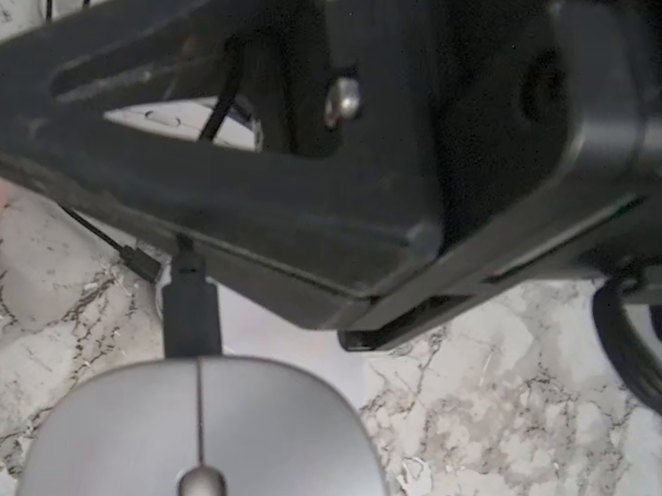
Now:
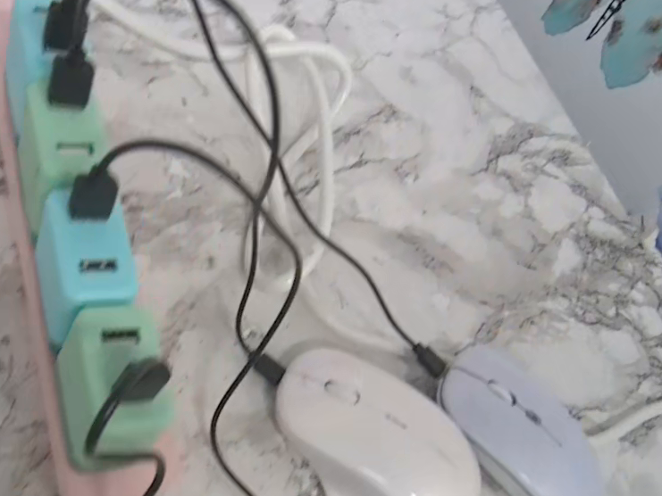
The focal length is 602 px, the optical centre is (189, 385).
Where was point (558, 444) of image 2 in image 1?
hidden
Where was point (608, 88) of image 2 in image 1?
out of view
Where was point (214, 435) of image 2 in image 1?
hidden
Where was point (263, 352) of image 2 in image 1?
hidden
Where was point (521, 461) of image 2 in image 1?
hidden
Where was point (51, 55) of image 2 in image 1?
out of view
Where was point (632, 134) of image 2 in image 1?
out of view
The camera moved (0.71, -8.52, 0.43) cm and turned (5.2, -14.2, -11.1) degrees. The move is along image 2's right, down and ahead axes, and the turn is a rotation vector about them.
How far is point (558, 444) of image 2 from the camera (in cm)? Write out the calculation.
In image 1: hidden, so can't triangulate
Depth by eye ≈ 29.9 cm
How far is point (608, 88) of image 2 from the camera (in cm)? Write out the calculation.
In image 1: out of view, so can't triangulate
Depth by eye ≈ 50.7 cm
